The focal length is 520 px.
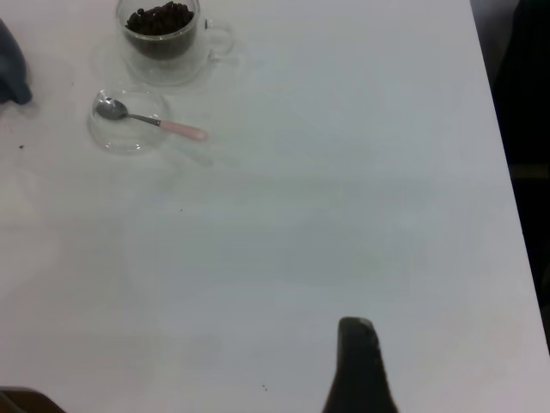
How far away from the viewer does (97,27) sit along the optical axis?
626 mm

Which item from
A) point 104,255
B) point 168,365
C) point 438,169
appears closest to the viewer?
point 168,365

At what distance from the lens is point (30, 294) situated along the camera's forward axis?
472mm

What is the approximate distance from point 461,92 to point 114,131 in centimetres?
38.9

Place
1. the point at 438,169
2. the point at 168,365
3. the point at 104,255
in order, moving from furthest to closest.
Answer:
1. the point at 438,169
2. the point at 104,255
3. the point at 168,365

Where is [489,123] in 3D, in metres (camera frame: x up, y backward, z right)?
(0.097, -0.581, 0.241)

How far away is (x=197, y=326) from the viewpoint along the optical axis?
1.521ft

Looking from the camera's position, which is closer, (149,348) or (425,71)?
(149,348)

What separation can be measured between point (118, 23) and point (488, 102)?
0.411 m

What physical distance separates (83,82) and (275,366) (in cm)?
37.5

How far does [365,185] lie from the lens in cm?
53.8

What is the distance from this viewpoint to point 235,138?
1.836 feet

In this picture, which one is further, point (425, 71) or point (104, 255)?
point (425, 71)

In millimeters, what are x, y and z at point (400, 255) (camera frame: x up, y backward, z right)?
(-42, -502, 125)

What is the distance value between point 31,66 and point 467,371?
55.0 cm

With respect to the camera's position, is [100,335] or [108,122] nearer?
[100,335]

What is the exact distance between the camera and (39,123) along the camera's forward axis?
55.9 centimetres

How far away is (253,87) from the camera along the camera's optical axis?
1.948 feet

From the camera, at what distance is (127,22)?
22.17 inches

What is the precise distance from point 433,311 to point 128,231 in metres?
0.294

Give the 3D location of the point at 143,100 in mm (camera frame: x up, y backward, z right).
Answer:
(122, -579, -139)

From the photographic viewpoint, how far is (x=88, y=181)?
528mm

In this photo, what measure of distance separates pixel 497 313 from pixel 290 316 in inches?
7.41
